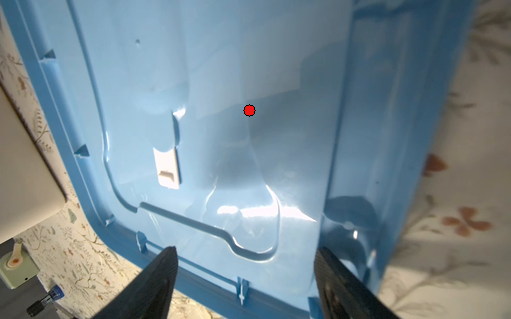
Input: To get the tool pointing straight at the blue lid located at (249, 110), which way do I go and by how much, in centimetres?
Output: right by 0.3 centimetres, up by 6.7 centimetres
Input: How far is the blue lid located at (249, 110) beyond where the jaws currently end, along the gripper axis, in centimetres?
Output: approx. 2.4 centimetres
